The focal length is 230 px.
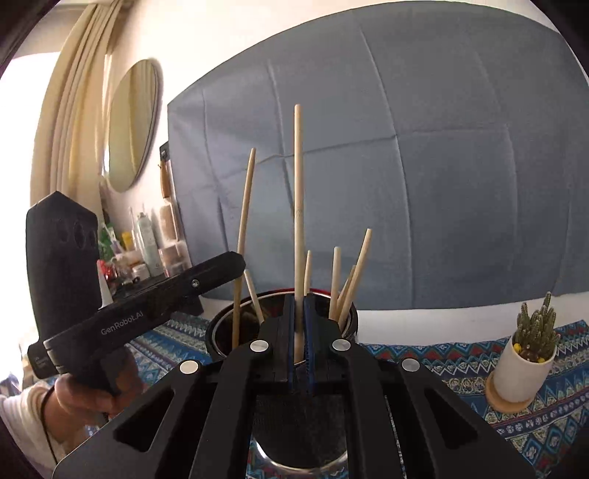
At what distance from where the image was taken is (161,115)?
548 millimetres

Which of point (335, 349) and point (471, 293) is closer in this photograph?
point (335, 349)

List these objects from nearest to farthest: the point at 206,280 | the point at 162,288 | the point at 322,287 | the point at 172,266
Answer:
1. the point at 162,288
2. the point at 206,280
3. the point at 322,287
4. the point at 172,266

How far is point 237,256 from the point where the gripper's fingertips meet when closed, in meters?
0.057

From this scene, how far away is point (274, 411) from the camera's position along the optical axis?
108 millimetres

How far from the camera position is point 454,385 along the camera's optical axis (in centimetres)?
18.5

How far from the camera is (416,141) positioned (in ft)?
0.952

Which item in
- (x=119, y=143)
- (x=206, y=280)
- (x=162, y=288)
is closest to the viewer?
(x=162, y=288)

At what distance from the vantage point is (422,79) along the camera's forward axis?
9.86 inches

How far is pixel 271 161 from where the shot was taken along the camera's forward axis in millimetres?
417

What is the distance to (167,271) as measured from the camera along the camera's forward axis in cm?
60.1

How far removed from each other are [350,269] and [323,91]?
330 mm

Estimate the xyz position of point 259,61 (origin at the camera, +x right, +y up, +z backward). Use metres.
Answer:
(-0.073, 0.397, -0.366)

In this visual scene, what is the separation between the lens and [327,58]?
1.015 ft

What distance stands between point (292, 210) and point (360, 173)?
144 millimetres

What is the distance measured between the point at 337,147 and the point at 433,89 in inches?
8.07

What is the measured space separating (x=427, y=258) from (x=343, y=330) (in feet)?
0.898

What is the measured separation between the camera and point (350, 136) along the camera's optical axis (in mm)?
338

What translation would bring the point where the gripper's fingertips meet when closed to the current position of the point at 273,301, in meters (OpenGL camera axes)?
(-0.019, -0.012, -0.063)

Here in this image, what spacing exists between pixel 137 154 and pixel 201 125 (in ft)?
1.249

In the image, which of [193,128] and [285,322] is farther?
[193,128]

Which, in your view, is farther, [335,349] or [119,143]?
[119,143]

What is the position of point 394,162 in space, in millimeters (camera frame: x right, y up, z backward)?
(160, 132, -317)

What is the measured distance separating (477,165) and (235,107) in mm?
485

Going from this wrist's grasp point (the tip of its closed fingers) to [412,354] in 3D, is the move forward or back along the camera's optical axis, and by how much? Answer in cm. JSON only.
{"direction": "forward", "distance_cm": 13.8}

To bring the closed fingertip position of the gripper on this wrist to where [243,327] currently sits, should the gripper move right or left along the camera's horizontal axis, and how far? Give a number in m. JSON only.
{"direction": "left", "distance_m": 0.042}

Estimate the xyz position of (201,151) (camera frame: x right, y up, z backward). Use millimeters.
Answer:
(-228, 233, -497)
